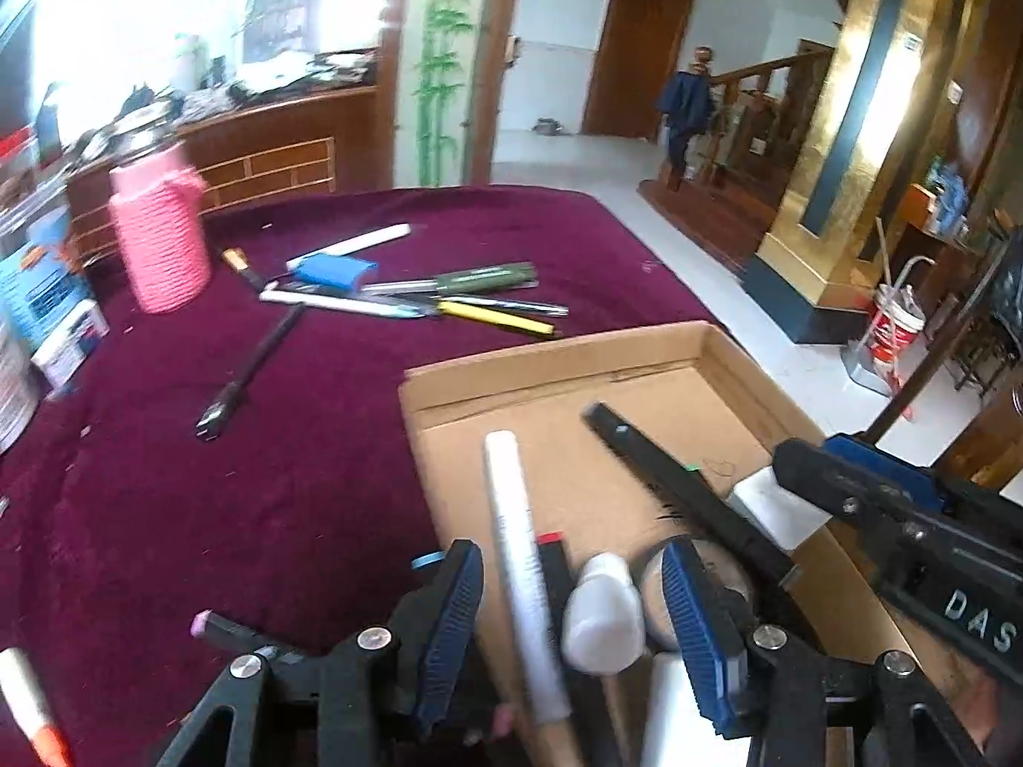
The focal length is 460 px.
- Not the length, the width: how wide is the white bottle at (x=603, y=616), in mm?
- About 29 millimeters across.
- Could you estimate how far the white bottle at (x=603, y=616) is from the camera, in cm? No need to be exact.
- The camera is 15 centimeters from the white bottle at (x=603, y=616).
